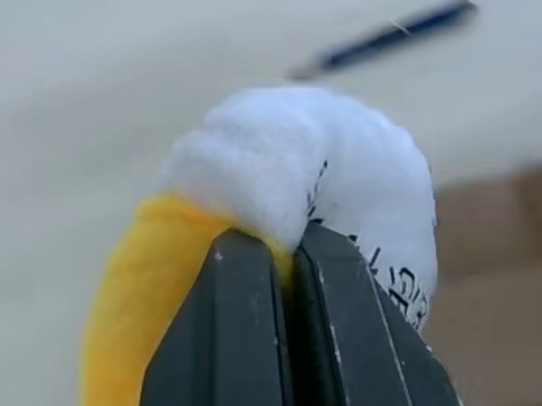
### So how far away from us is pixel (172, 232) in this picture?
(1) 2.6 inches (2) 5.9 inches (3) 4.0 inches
3

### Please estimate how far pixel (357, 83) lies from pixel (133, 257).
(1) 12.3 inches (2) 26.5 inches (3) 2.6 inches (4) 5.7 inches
1

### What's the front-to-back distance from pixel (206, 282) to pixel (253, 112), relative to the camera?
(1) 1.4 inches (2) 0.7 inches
1

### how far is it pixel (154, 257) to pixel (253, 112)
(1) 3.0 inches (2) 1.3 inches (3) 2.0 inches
2

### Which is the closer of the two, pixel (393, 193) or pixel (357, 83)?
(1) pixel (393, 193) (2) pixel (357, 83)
1

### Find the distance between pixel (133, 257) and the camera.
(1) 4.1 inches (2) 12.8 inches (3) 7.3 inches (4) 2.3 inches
1

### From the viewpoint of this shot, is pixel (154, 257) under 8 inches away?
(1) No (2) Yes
2

